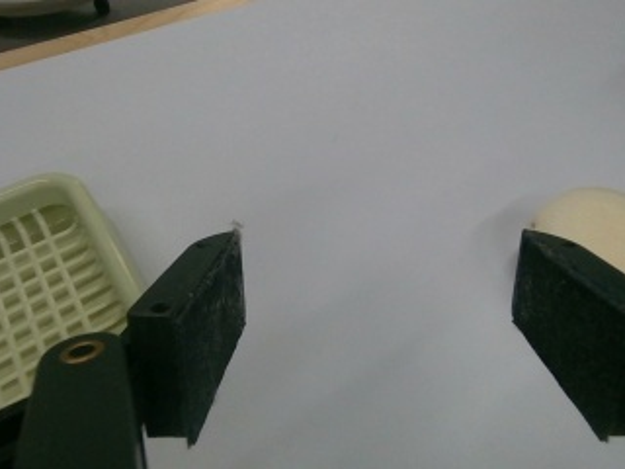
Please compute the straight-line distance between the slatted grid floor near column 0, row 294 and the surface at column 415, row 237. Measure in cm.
18.9 centimetres
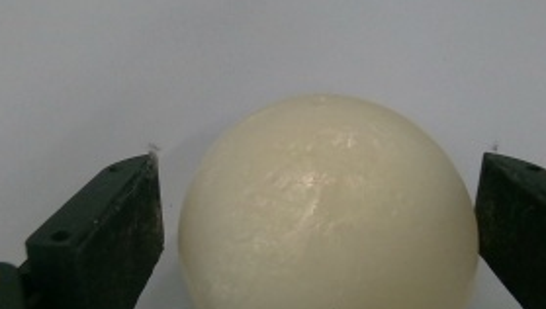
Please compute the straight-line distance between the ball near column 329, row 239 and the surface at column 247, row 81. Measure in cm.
7.3 centimetres
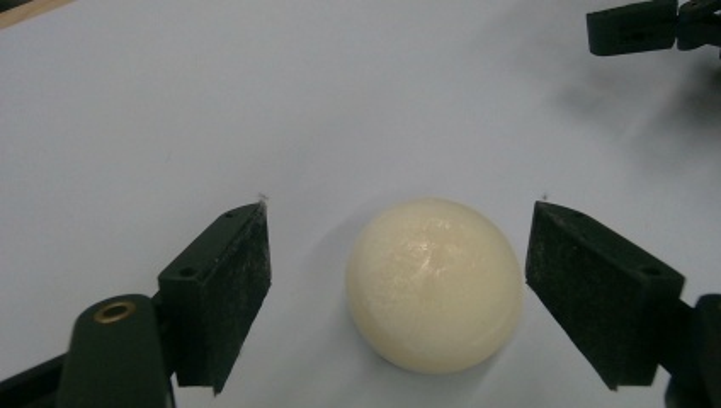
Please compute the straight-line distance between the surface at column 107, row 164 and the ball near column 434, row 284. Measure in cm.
18.9 centimetres
